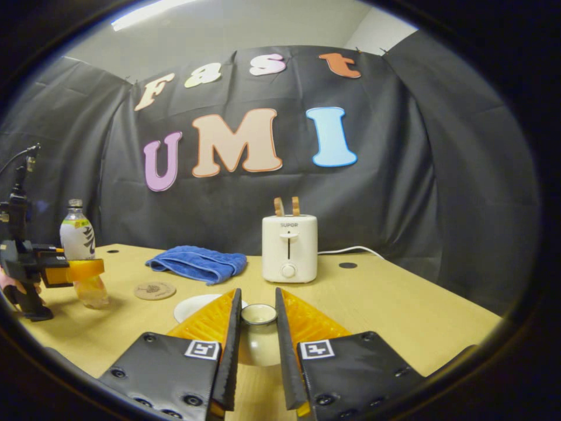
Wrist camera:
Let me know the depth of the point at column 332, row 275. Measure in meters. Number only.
0.471
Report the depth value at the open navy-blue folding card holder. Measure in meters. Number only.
Not in view
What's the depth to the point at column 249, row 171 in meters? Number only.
0.737
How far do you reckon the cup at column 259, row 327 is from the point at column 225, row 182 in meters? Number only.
0.717
